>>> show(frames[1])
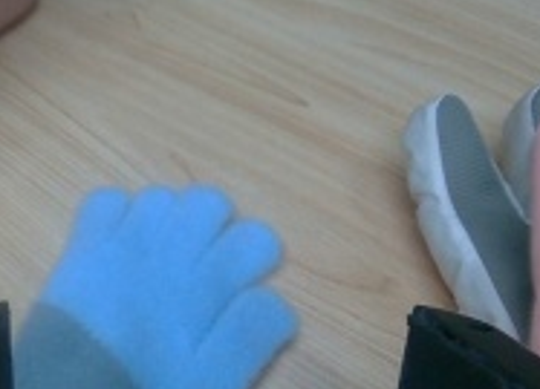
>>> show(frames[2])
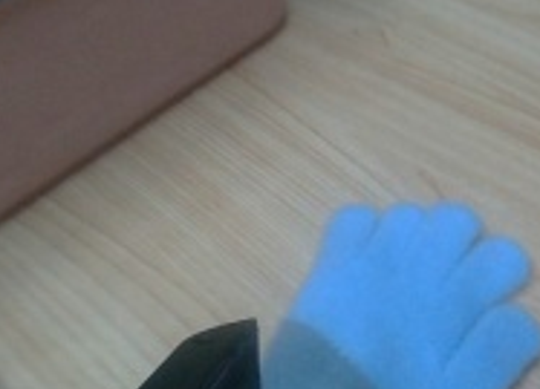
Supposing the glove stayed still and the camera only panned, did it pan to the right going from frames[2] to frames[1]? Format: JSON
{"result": "yes"}
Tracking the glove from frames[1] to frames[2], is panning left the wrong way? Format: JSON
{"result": "yes"}
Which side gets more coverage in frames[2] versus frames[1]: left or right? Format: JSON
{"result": "left"}
